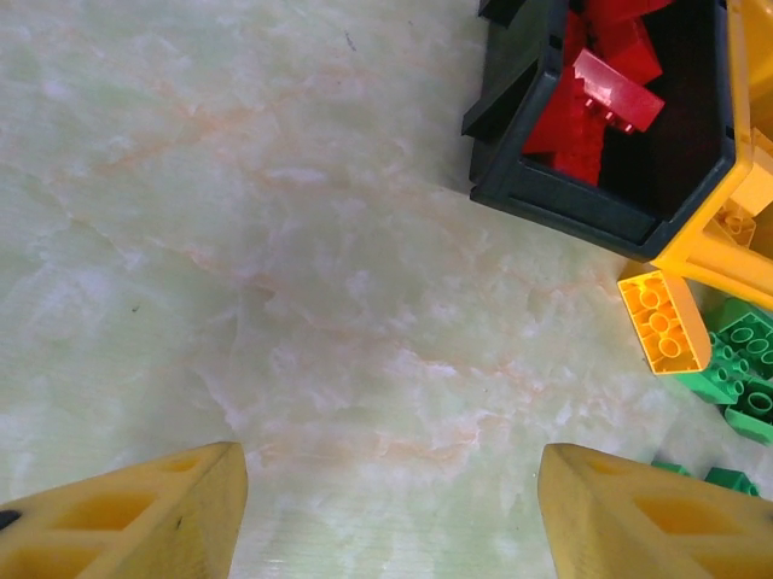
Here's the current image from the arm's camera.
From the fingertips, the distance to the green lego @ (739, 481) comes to 306 millimeters.
